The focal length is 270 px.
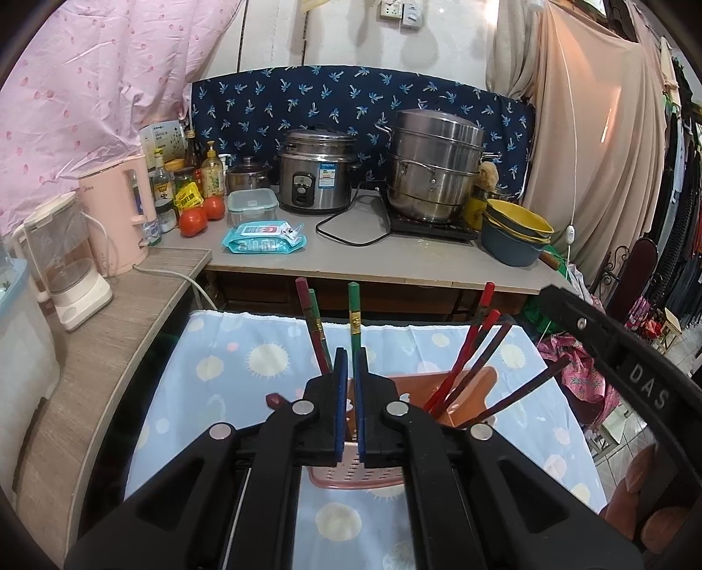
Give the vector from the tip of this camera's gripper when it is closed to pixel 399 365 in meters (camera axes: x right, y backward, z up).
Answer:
(0.075, -0.278, -0.093)

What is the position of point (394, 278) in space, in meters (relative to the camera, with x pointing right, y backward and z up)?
(0.094, -0.587, 0.013)

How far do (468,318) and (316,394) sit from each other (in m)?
0.84

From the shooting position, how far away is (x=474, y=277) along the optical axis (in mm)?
626

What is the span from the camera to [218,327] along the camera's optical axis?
0.42 metres

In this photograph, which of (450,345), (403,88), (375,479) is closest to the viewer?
(375,479)

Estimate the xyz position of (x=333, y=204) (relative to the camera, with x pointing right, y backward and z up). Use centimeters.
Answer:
(-5.6, -82.1, 24.9)

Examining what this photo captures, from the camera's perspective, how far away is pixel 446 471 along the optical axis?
0.05 metres

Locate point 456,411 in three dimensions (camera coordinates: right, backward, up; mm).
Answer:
(122, -273, -148)

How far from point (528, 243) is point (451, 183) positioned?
278 millimetres

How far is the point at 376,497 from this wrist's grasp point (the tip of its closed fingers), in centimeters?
23.6

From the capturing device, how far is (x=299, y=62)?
31.99 inches

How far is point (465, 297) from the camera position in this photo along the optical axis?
784 millimetres

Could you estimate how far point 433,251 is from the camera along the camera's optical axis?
71.5 cm

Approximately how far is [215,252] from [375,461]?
641 millimetres

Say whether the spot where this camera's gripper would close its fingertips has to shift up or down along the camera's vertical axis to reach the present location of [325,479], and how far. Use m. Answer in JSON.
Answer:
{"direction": "down", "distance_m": 0.174}

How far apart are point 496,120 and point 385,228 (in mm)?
691

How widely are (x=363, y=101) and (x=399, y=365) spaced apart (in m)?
0.91

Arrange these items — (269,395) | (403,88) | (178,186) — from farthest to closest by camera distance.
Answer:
(403,88) > (178,186) > (269,395)

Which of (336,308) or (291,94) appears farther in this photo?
(291,94)

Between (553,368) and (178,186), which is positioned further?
(178,186)

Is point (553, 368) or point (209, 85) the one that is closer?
point (553, 368)

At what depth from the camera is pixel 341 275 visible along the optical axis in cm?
57.8

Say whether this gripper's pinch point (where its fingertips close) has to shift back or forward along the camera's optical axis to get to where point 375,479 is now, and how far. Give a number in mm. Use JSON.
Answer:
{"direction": "forward", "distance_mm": 104}

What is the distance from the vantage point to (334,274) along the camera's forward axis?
1.893 ft

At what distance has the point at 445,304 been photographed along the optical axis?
0.79m

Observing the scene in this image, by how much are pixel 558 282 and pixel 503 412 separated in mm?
569
